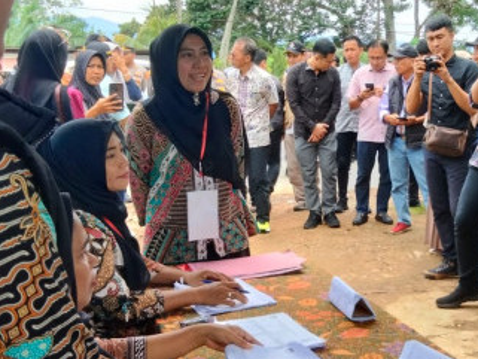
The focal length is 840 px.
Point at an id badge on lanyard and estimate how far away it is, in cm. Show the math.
Location: (203, 198)
Edge pixels: (203, 239), (207, 94)
Size in pixels = √((207 - 203)² + (239 - 94)²) = 145 px
Real size ≈ 50.5 cm
Depth = focal length × real size / size in pixels = 840 × 50.5 / 145 = 292.6 cm
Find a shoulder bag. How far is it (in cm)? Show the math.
Location: (443, 134)
Edge pixels: (428, 76), (453, 157)
Size in pixels = √((453 - 428)² + (157 - 76)²) = 85 px
Real size ≈ 48.1 cm
Depth = focal length × real size / size in pixels = 840 × 48.1 / 85 = 475.3 cm
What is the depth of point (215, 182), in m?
3.04
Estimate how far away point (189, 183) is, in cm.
298.6
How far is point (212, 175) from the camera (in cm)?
304.4
